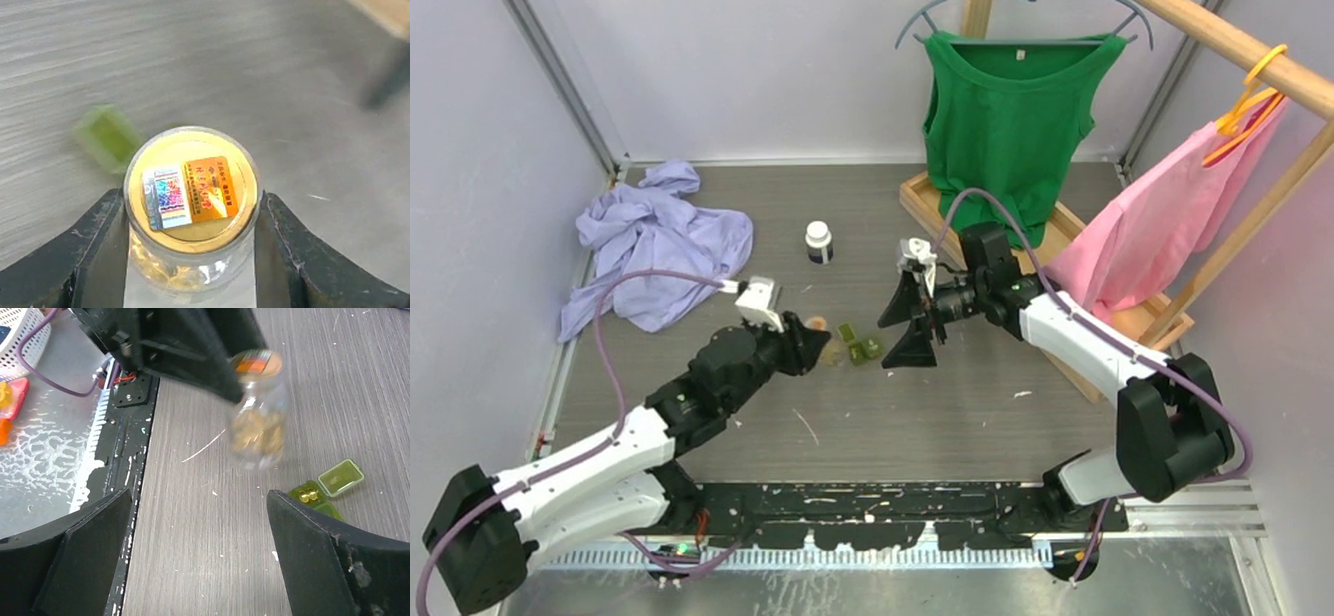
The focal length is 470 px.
Looking at the surface at (367, 240) and the surface at (392, 12), the one further back is the surface at (392, 12).
The distance between the lens and the surface at (352, 275) is eight centimetres.
The distance between the lens and the surface at (397, 23) is forty-six centimetres.
Measured from the camera, the surface at (112, 227) is eleven centimetres away.
Measured in 3D, the distance from the surface at (367, 240) to the surface at (352, 275) is thirty centimetres.
Seen from the camera, the surface at (340, 111) lies at a depth of forty centimetres.
The surface at (397, 23) lies at a distance from the surface at (112, 227) of about forty-three centimetres.
Looking through the camera, the surface at (200, 85) is about thirty-six centimetres away.
